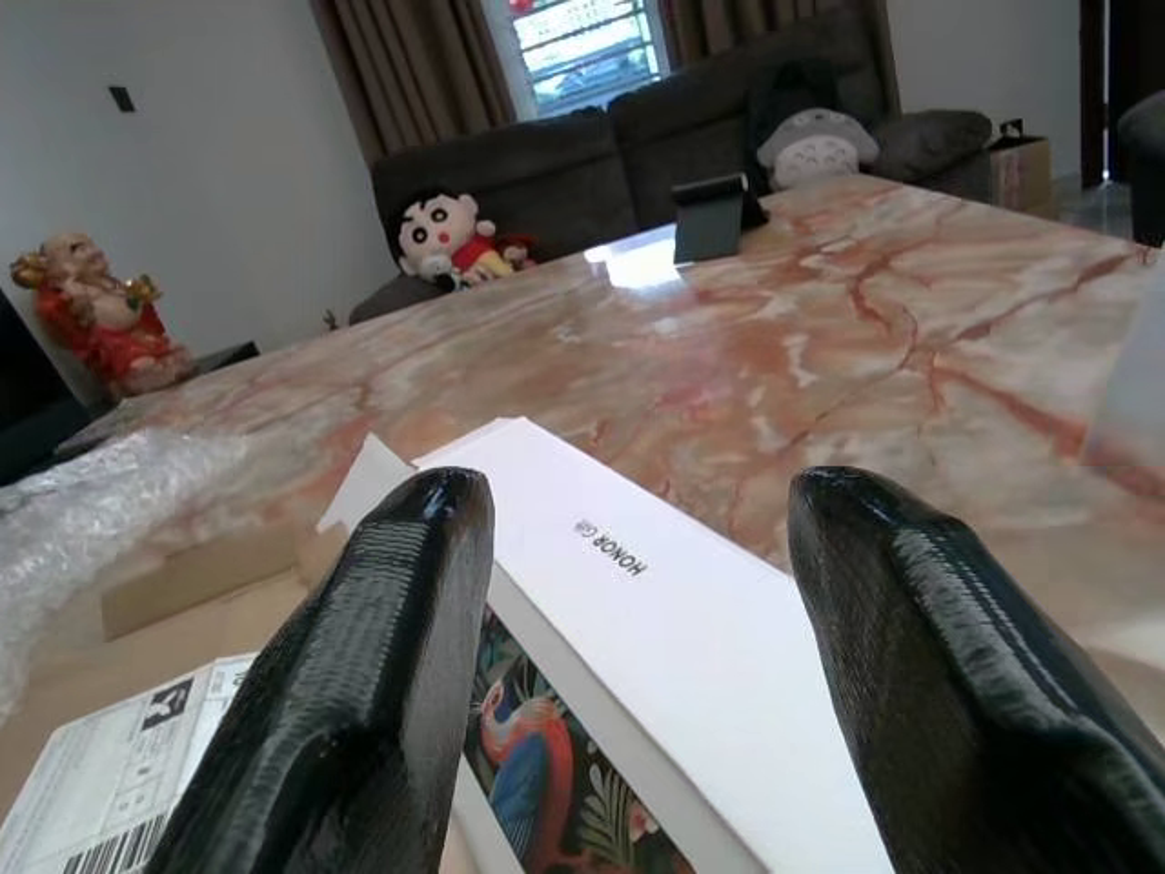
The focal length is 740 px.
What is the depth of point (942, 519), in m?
0.073
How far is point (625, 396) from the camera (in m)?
0.452
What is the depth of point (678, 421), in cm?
39.7
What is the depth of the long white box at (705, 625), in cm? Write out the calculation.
True size ~ 6.5 cm
Edge pixels: (581, 722), (777, 570)
Size in the image = sqrt((777 - 581)**2 + (722 - 570)**2) = 248 px
Depth = focal length * true size / size in the image = 740 * 6.5 / 248 = 19.4 cm
